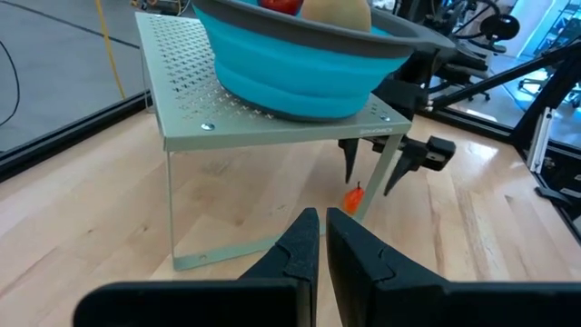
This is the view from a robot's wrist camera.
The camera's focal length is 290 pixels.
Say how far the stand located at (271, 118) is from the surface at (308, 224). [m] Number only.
0.162
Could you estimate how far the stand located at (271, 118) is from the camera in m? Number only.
0.239
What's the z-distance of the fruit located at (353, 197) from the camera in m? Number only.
0.385
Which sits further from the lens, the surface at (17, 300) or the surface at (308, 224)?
surface at (17, 300)
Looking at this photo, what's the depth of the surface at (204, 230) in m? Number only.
0.322
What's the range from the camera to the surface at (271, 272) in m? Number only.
0.061
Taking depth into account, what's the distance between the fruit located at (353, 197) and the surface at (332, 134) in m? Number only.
0.155
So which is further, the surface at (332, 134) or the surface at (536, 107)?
surface at (536, 107)
